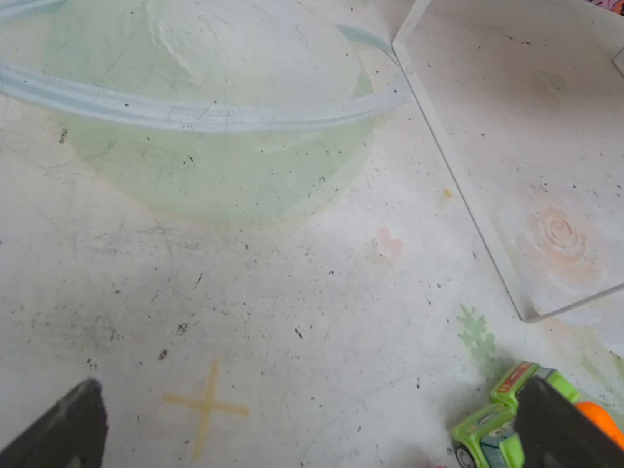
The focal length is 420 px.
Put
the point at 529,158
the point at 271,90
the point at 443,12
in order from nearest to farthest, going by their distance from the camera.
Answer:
1. the point at 271,90
2. the point at 529,158
3. the point at 443,12

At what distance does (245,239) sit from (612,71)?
0.433m

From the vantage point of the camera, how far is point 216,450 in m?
0.171

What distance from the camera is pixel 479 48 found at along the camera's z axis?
0.350 metres

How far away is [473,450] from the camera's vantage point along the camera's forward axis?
0.622ft

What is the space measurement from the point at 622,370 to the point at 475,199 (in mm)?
120

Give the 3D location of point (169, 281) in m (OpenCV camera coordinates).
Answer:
(-0.062, 0.018, 0.188)

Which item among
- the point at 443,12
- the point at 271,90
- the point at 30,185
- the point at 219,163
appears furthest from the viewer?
the point at 443,12

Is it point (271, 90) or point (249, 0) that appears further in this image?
point (249, 0)

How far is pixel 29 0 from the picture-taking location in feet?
0.713

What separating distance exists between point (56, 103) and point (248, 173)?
9.8 centimetres

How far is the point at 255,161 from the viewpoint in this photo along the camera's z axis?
8.91 inches

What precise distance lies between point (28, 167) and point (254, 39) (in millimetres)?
149

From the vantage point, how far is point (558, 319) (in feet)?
0.833

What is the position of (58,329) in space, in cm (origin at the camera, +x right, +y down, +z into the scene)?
(-9.6, 3.2, 16.7)

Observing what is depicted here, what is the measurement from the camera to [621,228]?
12.24 inches

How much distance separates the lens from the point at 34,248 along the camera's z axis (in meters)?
0.174

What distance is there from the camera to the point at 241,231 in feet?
0.683

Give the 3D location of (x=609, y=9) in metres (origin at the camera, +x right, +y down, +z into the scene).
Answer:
(0.392, -0.276, 0.515)

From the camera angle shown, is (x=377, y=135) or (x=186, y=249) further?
(x=377, y=135)

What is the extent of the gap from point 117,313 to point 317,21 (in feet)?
0.740

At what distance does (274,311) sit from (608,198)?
0.280 m

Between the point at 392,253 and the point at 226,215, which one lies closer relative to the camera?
the point at 226,215
